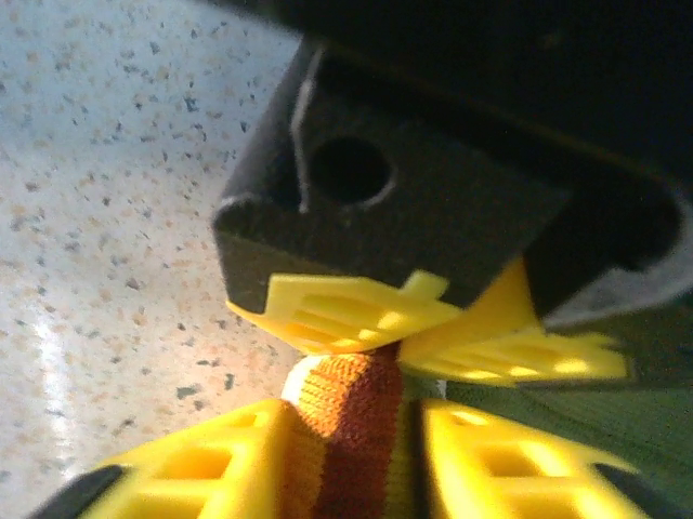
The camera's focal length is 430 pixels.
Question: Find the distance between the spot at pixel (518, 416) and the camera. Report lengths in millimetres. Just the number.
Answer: 120

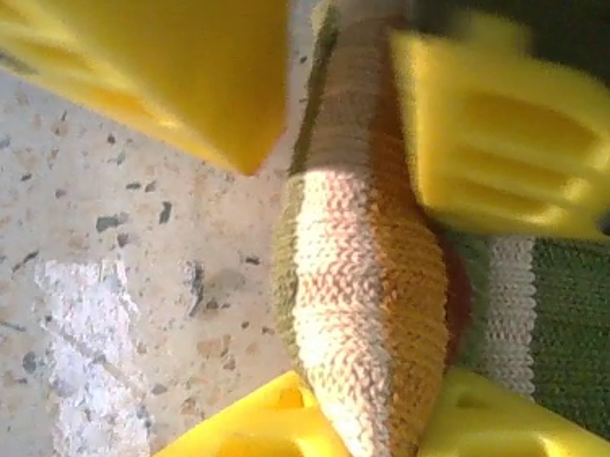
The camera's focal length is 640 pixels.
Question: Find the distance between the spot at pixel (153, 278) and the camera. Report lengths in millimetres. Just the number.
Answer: 119

